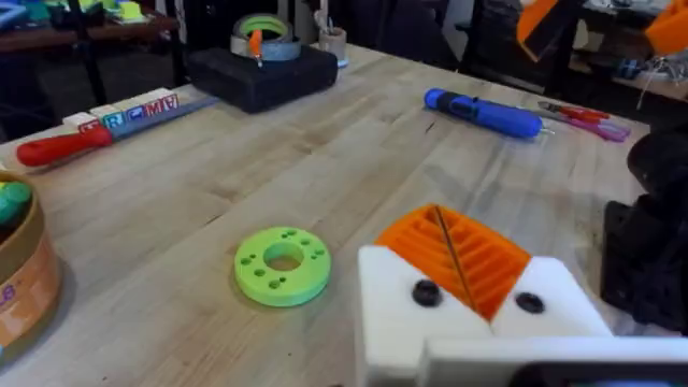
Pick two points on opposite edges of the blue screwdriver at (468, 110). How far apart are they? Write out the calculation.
True size ≈ 20.3 cm
Endpoints: (424, 100), (540, 128)
Apparent size = √((540 − 424)² + (128 − 100)²) = 119 px
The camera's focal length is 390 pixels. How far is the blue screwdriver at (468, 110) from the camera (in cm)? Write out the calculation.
Distance = focal length × true size ÷ apparent size = 390 × 20.3 ÷ 119 = 66.5 cm
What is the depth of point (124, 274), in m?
0.35
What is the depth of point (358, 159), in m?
0.56
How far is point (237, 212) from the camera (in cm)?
44.1
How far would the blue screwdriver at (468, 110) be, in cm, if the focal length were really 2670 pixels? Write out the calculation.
Distance = focal length × true size ÷ apparent size = 2670 × 20.3 ÷ 119 = 455.5 cm
